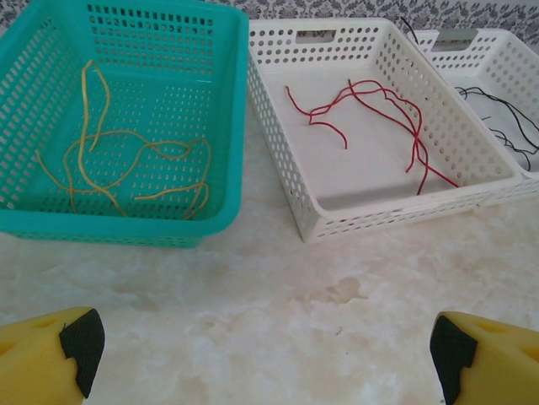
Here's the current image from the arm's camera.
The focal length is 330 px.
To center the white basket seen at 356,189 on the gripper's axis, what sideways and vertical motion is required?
right by 4.6 in, then down by 3.8 in
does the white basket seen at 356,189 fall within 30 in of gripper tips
yes
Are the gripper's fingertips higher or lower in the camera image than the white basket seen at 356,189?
lower
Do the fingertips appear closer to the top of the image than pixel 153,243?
no
